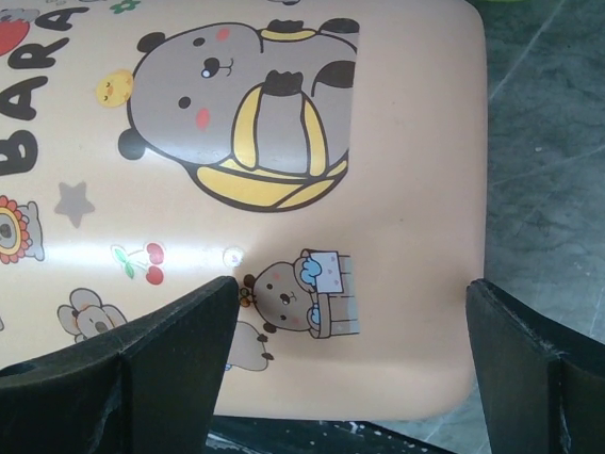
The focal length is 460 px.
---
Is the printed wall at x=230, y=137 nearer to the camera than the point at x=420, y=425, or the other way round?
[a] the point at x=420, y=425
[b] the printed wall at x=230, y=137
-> b
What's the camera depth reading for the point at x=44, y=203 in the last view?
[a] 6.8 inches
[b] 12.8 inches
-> a
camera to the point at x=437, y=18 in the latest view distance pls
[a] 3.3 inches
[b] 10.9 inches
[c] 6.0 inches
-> c
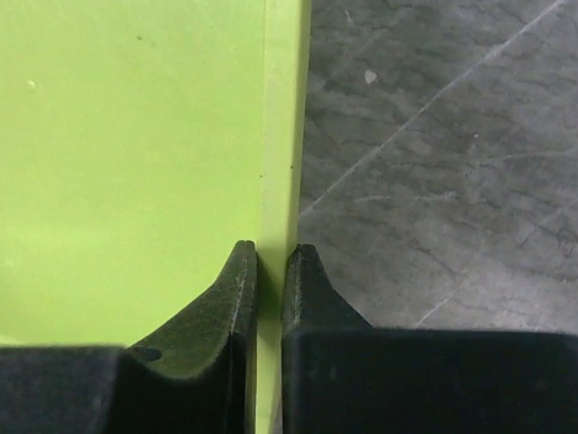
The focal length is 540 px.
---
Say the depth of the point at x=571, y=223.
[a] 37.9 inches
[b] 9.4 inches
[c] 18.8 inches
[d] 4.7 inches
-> b
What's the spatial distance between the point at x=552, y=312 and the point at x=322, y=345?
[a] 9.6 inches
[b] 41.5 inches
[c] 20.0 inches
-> a
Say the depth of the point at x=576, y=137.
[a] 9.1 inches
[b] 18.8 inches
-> a
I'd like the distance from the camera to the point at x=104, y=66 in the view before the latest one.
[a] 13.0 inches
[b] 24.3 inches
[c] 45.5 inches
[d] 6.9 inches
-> d
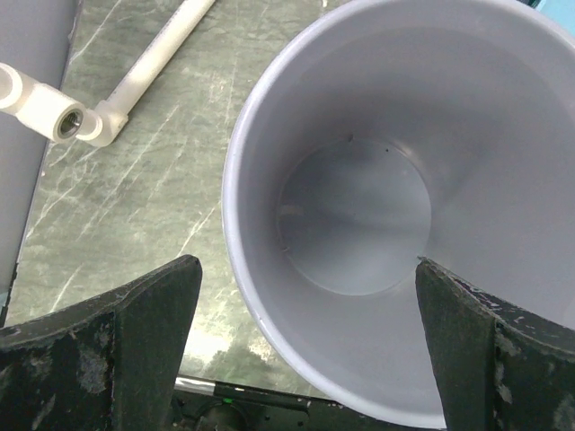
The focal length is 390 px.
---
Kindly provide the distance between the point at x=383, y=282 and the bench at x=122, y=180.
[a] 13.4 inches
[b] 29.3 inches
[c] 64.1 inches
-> a
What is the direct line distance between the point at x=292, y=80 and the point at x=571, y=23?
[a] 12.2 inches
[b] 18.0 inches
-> b
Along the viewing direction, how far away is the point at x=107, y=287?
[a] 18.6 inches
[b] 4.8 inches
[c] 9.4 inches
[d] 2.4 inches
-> a
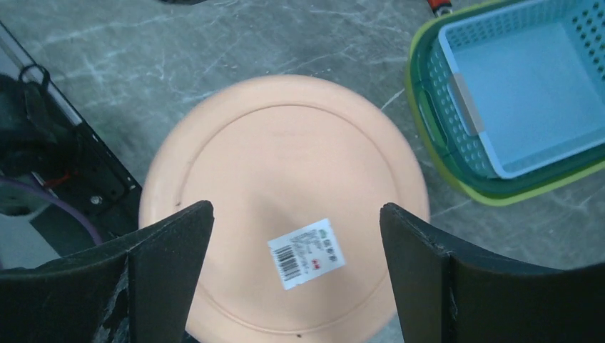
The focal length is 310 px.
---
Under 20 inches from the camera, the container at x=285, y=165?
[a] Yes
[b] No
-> a
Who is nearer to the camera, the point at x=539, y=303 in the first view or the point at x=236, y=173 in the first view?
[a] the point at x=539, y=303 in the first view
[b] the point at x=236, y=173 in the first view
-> b
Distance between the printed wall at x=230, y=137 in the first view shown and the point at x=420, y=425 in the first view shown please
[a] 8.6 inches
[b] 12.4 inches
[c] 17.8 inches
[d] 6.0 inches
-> b
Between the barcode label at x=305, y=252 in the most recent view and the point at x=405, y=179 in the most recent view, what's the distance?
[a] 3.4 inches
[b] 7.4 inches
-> a
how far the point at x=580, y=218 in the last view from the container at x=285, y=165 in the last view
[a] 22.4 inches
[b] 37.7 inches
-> a
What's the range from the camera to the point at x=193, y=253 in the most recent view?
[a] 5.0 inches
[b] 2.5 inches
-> a
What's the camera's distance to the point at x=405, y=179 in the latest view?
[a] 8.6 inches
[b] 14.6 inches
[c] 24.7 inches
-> a
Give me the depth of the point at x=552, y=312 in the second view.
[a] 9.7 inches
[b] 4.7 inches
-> a
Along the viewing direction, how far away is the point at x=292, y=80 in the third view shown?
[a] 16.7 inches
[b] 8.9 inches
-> b
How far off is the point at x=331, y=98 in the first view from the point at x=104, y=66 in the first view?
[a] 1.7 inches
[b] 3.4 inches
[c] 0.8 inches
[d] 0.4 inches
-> b
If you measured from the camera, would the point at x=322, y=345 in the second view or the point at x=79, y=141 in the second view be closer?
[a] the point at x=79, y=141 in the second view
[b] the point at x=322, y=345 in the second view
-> b
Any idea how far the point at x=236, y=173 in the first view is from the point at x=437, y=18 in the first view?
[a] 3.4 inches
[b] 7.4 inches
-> a
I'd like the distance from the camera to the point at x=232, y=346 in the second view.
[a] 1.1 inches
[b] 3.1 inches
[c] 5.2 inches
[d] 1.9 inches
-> b
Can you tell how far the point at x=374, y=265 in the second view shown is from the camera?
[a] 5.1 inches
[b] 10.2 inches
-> b
